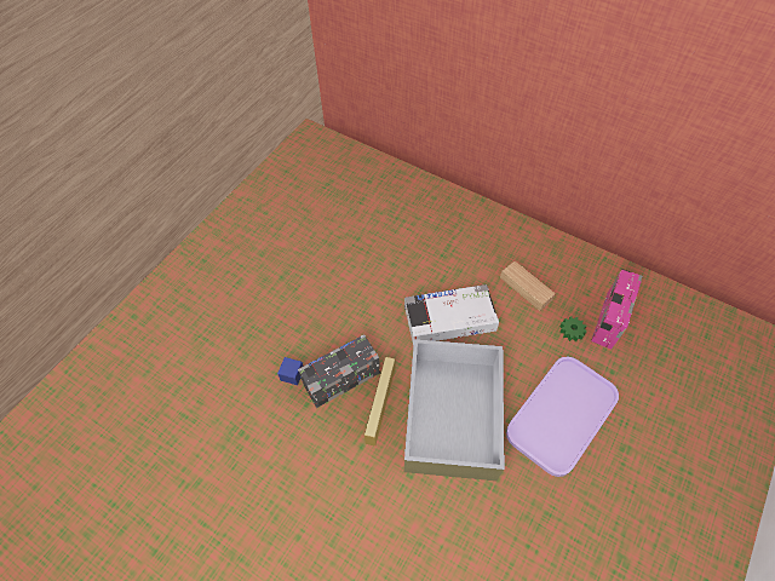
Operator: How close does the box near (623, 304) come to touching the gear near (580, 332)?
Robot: about 1.2 centimetres
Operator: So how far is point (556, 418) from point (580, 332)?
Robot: about 14.7 centimetres
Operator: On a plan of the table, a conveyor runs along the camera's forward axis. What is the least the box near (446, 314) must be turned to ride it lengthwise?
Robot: about 81°
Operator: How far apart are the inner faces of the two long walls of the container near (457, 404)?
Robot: about 11.7 centimetres
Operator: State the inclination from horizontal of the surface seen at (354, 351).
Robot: about 0°
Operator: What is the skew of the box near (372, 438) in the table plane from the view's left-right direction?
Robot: about 76°
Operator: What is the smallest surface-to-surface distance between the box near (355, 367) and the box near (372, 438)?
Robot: about 0.6 centimetres
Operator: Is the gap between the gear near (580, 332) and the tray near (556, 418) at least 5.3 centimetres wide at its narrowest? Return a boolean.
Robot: false
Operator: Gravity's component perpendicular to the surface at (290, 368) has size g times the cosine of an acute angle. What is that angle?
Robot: about 1°
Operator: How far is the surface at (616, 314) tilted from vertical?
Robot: about 89°
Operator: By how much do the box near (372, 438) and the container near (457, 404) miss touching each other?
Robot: about 2.6 centimetres
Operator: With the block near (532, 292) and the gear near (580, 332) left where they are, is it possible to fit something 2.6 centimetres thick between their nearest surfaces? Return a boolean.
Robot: true
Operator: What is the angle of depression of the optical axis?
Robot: about 58°
